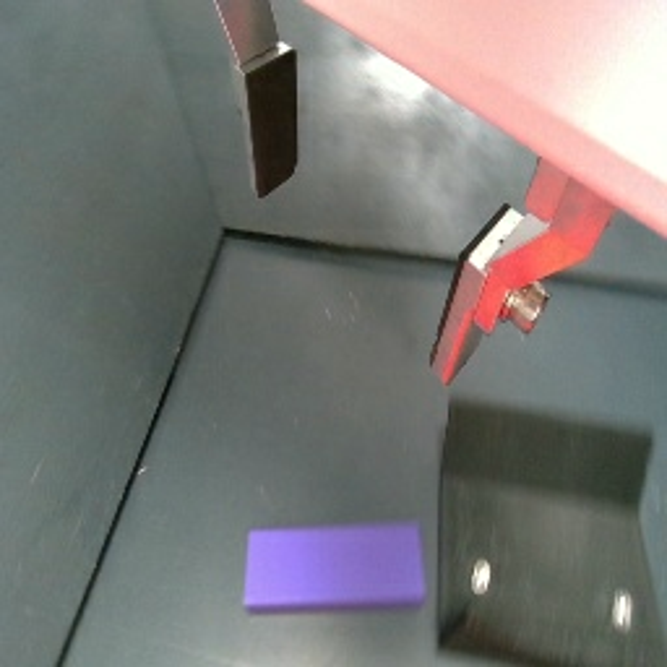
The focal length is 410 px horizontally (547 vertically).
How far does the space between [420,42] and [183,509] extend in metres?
0.261

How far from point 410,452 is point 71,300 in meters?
0.241

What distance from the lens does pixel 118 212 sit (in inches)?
12.07

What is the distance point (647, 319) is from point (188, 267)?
0.376 m

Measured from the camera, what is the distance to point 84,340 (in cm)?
27.1

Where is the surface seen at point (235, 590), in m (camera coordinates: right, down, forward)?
(-0.054, 0.116, 0.246)

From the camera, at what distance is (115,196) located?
0.307 metres

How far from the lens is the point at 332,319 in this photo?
0.337 meters

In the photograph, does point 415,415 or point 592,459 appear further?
point 415,415

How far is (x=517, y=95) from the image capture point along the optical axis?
62 millimetres

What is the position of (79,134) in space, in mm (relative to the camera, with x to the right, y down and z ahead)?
(-180, -111, 296)

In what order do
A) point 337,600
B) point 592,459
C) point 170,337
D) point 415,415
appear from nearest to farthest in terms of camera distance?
point 337,600 < point 592,459 < point 415,415 < point 170,337

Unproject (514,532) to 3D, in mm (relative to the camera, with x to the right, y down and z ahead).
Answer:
(115, 90, 247)

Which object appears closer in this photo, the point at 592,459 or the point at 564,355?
the point at 592,459

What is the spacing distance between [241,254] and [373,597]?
0.248m

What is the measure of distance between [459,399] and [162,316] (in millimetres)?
223

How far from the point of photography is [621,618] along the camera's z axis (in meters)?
0.221

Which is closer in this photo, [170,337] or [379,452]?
[379,452]

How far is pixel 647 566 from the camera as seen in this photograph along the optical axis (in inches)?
9.26

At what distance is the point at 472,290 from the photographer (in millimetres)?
119

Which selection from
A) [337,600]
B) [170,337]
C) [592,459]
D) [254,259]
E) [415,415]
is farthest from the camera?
[254,259]

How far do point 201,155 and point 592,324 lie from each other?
1.159ft

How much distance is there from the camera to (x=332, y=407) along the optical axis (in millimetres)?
300
